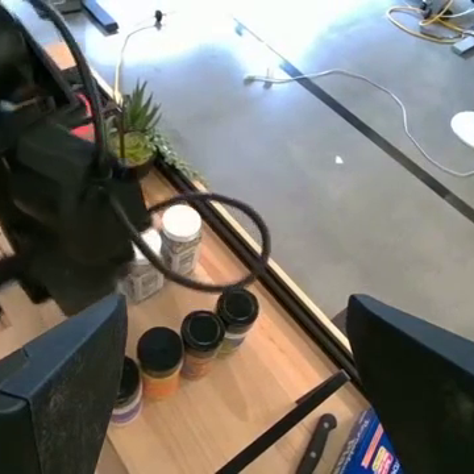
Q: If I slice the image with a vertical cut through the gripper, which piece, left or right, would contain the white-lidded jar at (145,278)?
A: Left
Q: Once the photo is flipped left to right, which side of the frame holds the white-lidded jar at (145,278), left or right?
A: Right
